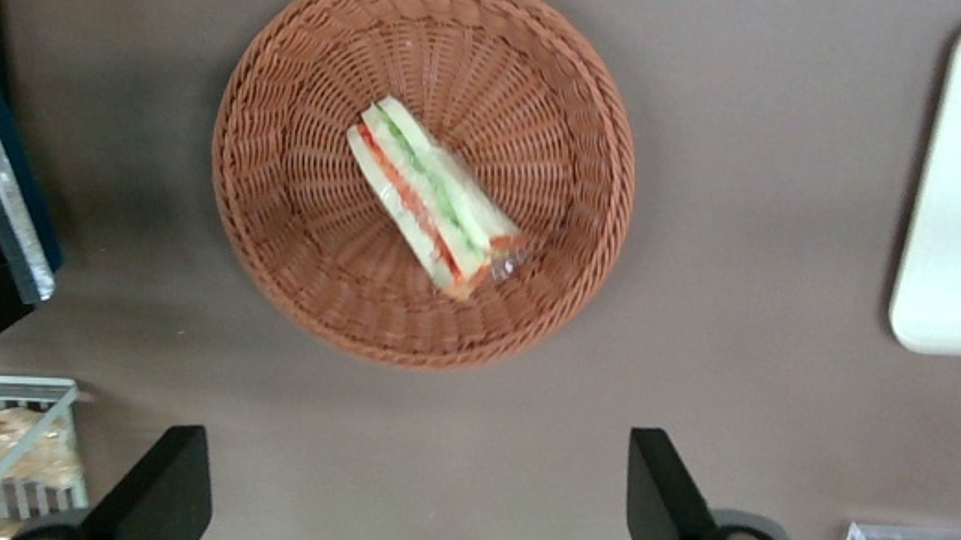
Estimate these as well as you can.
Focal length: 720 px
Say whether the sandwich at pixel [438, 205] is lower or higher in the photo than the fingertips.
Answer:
higher
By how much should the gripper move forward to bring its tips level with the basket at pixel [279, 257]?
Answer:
37.2 centimeters
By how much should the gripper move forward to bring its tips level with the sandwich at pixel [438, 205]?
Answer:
29.6 centimeters
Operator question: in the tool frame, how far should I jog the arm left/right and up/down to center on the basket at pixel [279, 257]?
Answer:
left: 13.4 centimeters, then down: 4.6 centimeters
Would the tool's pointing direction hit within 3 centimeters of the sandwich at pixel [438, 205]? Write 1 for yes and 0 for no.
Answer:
1
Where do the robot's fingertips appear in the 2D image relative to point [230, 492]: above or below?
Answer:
above
